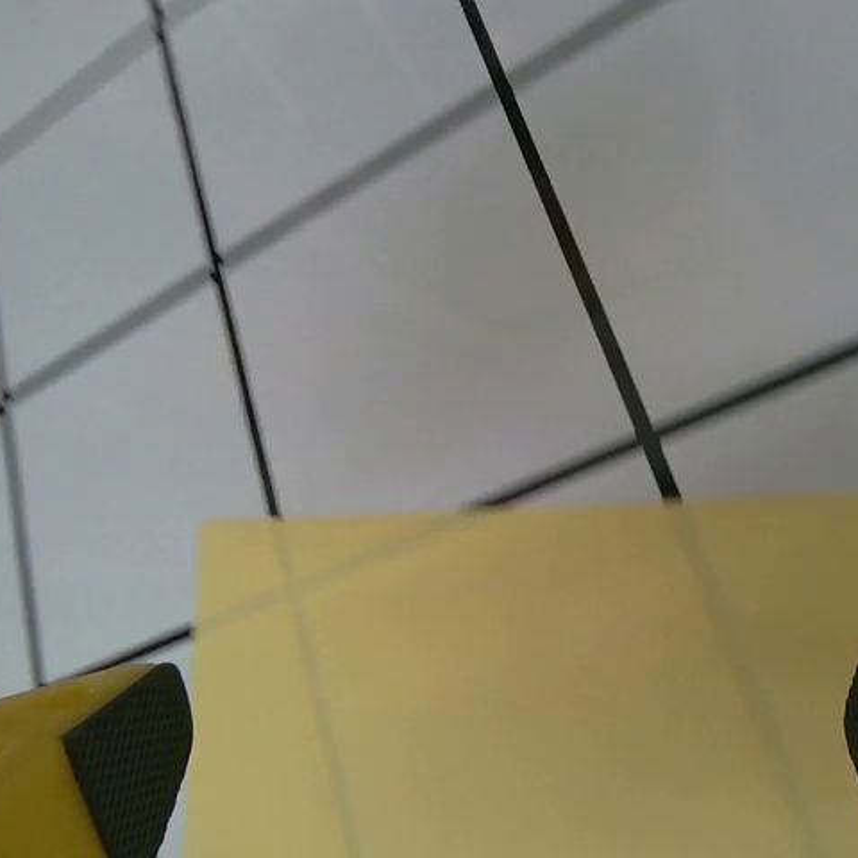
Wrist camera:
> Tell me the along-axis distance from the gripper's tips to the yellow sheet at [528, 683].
4.7 cm more.
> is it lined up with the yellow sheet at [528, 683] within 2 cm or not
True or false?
false
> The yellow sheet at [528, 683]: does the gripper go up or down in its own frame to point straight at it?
It's down.
